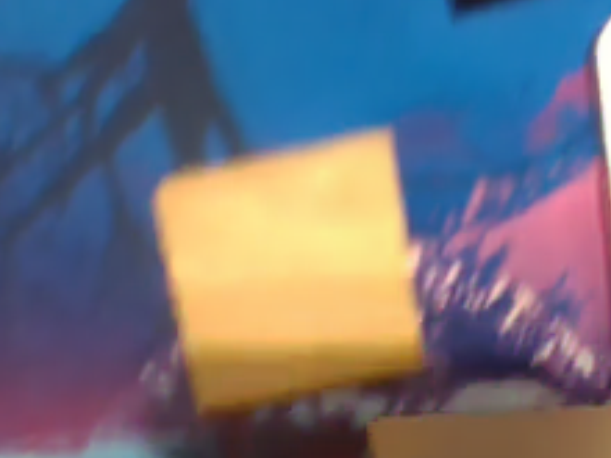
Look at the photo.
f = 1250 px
I'd like to know which is nearer the camera: the point at (395, 301) or the point at (454, 270).
The point at (395, 301), by the look of it.
